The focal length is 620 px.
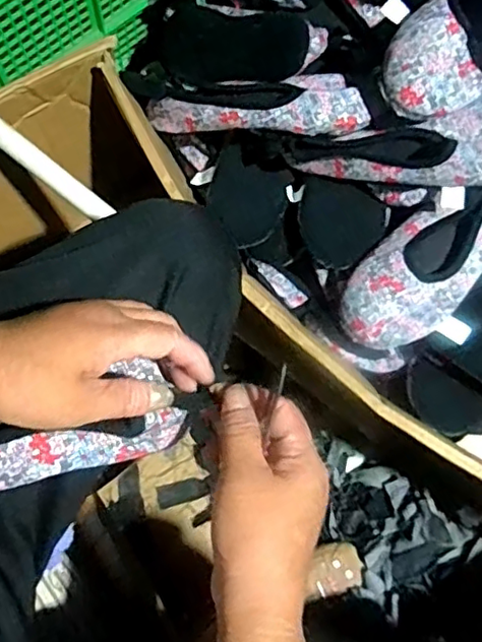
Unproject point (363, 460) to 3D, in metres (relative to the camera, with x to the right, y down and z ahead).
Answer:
(0.147, 0.166, 0.786)

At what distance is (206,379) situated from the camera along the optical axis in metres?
0.390

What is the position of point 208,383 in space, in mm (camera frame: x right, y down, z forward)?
(-21, 37, 391)

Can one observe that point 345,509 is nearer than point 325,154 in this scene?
No

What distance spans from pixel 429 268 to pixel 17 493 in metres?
0.440

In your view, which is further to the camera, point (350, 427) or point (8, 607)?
point (350, 427)

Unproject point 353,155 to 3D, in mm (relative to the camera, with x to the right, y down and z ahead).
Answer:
(117, -175, 641)

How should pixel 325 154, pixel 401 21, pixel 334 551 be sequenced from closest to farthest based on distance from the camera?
pixel 401 21, pixel 325 154, pixel 334 551

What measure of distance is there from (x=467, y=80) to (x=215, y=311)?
333 mm

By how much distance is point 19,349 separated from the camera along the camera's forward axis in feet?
1.063

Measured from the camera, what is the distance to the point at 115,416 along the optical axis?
1.142 feet

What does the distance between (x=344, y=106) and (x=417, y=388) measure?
32.3 centimetres

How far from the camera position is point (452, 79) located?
1.845ft

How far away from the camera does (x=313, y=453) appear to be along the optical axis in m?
0.361

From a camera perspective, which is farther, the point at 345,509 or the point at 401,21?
the point at 345,509

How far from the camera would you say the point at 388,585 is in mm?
722

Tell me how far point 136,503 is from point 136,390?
1.547 ft

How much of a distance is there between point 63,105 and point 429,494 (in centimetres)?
60.1

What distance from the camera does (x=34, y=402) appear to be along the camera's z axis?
325mm

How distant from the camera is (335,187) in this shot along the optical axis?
686 millimetres

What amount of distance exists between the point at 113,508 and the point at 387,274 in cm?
43.6

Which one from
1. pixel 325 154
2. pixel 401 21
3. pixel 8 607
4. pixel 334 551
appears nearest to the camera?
pixel 8 607

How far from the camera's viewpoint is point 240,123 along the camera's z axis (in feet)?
2.047
